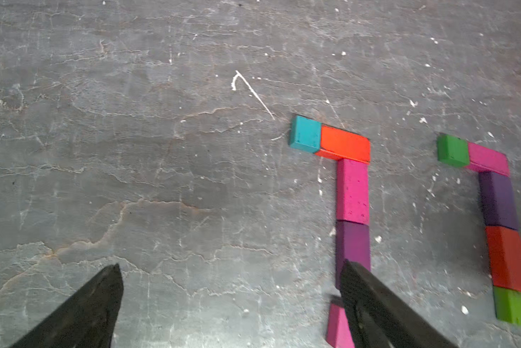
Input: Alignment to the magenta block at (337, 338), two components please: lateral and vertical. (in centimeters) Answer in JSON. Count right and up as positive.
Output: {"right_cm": 9.4, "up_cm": -14.8}
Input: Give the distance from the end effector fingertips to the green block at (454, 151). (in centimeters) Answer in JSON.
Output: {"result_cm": 33.8}
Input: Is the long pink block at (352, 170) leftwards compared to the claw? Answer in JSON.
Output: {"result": false}
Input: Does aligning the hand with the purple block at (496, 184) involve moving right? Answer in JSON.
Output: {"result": true}
